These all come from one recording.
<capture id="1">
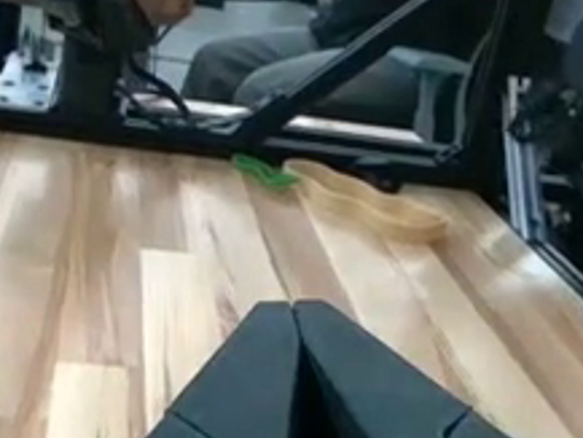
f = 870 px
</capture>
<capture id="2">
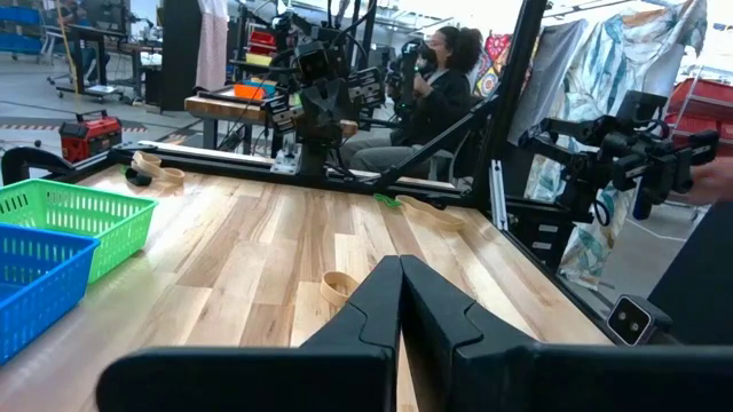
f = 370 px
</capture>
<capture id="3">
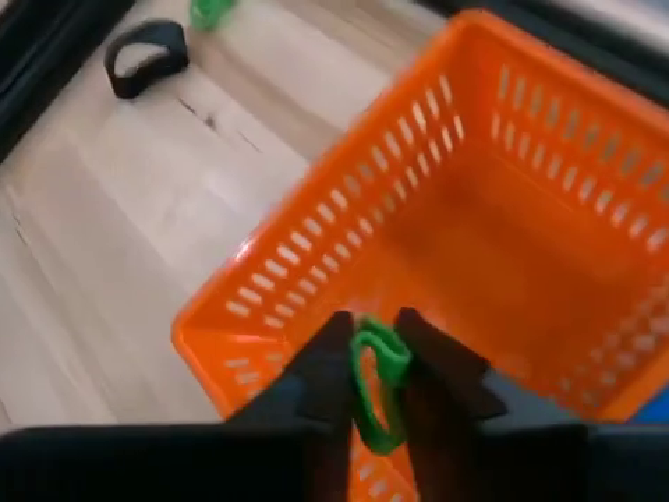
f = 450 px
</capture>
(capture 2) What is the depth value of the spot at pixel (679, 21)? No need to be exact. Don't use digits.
two thousand sixty-five millimetres
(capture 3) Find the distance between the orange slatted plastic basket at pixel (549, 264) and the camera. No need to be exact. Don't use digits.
one hundred seventy-five millimetres
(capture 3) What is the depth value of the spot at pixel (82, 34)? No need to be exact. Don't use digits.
two hundred ninety-five millimetres
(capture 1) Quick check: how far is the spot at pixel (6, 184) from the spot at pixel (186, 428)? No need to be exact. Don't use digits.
five hundred eighty-five millimetres
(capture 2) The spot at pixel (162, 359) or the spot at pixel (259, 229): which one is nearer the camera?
the spot at pixel (162, 359)
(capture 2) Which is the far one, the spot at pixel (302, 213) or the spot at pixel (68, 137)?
the spot at pixel (68, 137)
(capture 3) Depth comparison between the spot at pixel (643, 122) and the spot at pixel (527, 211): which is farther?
the spot at pixel (527, 211)
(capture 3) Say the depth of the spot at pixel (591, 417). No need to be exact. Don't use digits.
one hundred fourteen millimetres
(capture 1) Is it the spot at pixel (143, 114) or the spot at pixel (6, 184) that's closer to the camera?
the spot at pixel (6, 184)
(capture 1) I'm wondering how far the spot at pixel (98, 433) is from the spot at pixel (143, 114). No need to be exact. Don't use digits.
four hundred twenty-four millimetres
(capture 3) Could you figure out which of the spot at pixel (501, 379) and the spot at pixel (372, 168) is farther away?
the spot at pixel (372, 168)
